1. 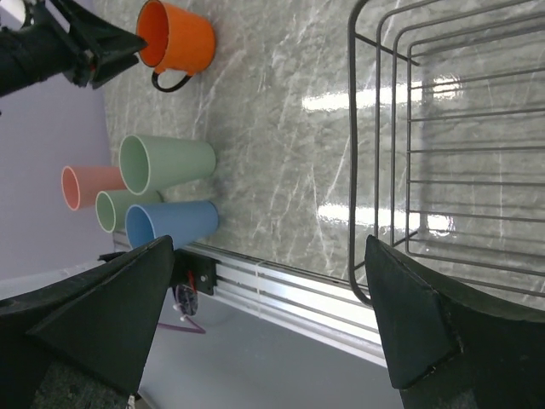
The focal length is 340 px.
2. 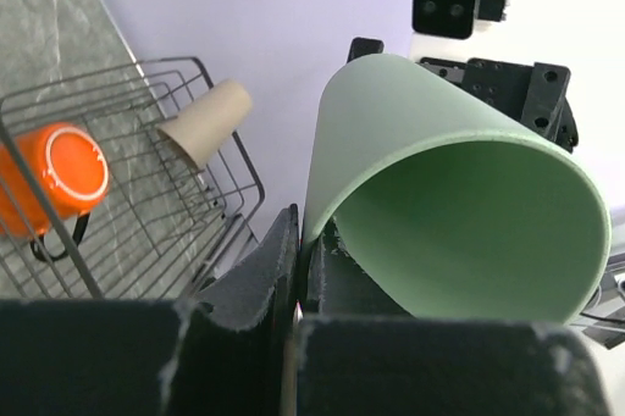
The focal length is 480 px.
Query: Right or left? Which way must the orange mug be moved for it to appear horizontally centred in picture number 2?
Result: Right
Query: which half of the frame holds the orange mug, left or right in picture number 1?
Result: Left
